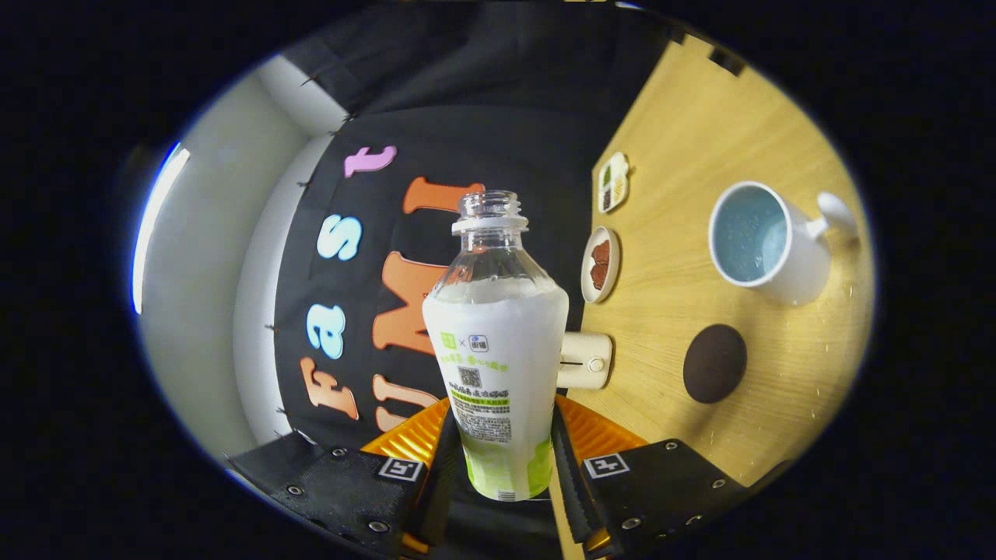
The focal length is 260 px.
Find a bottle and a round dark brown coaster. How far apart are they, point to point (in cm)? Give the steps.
Bottle: pixel (496, 302), depth ≈ 8.4 cm
Round dark brown coaster: pixel (717, 348), depth ≈ 17.4 cm
Offset in the image plane ≈ 21.6 cm
Depth offset = 17.4 - 8.4 = 9.0 cm
Straight-line distance = √(offset in the image plane² + depth offset²) = √(21.6² + 9.0²) = 23.4 cm
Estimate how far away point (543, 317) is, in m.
0.088
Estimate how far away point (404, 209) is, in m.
0.809
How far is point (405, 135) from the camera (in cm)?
87.5
